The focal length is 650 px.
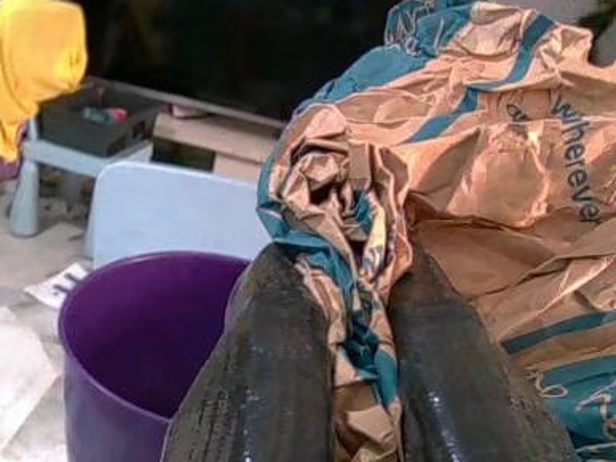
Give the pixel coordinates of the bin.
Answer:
(133, 368)

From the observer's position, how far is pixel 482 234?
11.6 centimetres

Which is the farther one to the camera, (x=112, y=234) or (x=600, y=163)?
(x=112, y=234)

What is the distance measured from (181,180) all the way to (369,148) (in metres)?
0.73

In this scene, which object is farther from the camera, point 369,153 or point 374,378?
point 369,153

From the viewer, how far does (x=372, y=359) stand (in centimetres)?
6.8

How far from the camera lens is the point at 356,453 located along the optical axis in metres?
0.07

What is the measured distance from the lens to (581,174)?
0.374 ft

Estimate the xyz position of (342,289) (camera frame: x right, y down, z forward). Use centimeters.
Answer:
(0.4, 0.6, 7.2)

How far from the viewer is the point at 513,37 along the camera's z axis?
0.12 m

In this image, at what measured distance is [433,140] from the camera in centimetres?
10.1

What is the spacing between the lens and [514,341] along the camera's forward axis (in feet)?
0.36

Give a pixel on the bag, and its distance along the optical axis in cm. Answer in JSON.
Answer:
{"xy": [522, 193], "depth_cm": 11.2}

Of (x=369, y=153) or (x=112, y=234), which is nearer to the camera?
(x=369, y=153)

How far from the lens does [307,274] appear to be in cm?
7.4

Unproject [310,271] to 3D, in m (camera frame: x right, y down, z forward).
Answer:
(0.000, 0.005, 0.075)

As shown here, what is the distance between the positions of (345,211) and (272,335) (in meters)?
0.03

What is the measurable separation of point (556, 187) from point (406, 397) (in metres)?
0.07
